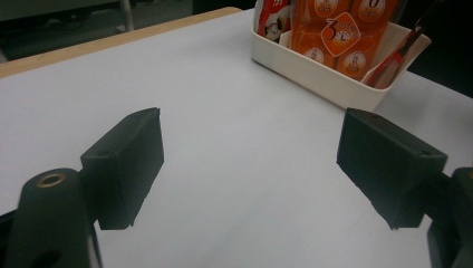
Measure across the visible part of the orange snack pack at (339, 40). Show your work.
Physical size ~ 13.1 cm
Edges: (291, 40), (378, 40)
Size in pixels = 378 - 291 = 87 px
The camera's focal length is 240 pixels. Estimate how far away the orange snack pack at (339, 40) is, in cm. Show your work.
Distance = focal length * physical size / size in pixels = 240 * 13.1 / 87 = 36.1 cm
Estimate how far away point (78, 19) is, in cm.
184.3
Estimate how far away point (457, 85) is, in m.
0.467
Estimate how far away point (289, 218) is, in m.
0.224
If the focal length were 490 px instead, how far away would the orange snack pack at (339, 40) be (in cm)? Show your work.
Distance = focal length * physical size / size in pixels = 490 * 13.1 / 87 = 73.8 cm
